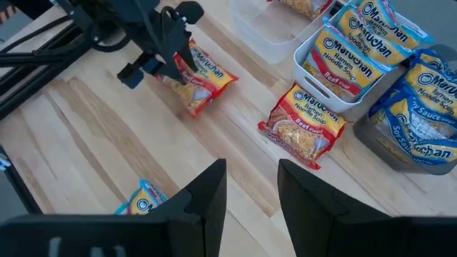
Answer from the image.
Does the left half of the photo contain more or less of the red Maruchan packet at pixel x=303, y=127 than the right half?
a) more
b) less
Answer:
b)
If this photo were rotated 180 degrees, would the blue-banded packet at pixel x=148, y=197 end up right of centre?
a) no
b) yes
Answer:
b)
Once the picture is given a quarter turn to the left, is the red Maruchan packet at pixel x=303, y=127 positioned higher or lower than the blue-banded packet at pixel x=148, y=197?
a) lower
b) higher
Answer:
b)
